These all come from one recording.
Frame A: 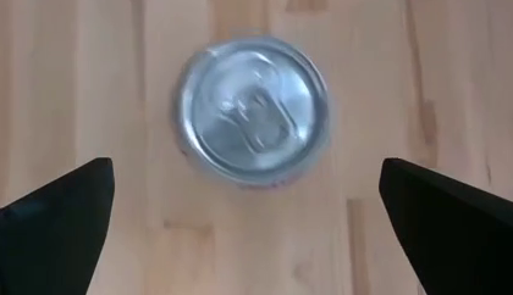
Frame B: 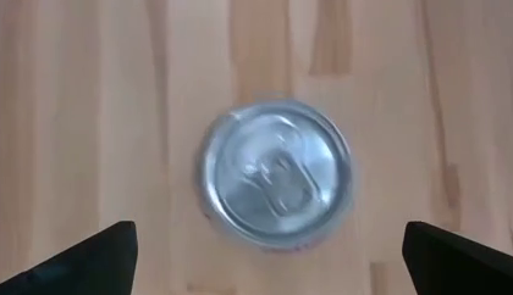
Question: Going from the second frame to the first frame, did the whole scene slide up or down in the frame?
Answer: up

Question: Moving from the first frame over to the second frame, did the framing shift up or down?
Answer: up

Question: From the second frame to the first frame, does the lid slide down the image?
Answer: no

